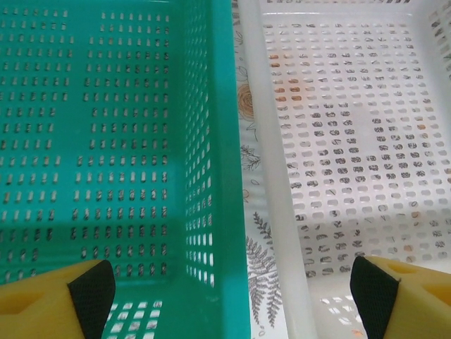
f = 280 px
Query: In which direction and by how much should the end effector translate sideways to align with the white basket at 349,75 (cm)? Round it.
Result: 13 centimetres to the right
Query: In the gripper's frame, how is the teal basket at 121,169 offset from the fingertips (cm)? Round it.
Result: 9 centimetres to the left; 3 centimetres down; 14 centimetres forward
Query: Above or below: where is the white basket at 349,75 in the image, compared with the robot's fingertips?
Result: above
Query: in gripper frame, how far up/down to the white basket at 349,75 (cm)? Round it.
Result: 4 centimetres up
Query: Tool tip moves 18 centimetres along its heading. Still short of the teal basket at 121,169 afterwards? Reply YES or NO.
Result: NO
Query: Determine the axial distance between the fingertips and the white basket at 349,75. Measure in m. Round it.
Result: 0.23 metres
